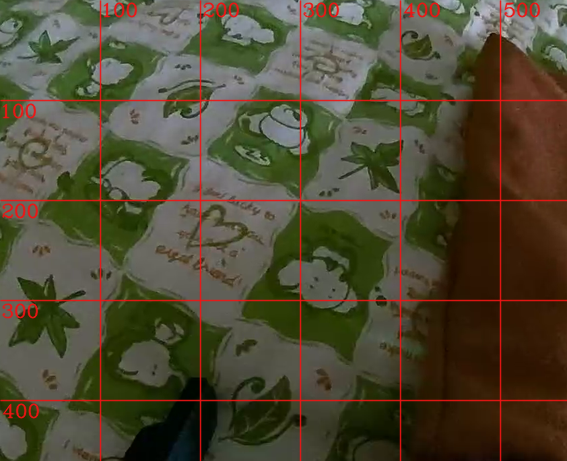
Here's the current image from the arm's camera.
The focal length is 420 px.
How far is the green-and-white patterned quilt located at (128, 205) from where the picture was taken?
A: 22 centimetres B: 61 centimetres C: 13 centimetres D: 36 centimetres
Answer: C
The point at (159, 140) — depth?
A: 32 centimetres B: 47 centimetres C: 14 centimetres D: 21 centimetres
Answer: C
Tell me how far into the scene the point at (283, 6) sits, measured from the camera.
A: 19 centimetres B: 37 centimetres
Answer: A
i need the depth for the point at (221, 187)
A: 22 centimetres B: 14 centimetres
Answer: B
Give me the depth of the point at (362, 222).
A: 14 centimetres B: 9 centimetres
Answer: A
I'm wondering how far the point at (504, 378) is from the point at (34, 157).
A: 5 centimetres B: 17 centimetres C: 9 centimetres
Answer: B
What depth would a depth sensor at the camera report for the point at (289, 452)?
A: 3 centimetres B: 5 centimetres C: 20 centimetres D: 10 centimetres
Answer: D
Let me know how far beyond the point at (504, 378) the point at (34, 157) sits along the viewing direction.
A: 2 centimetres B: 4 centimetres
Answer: B
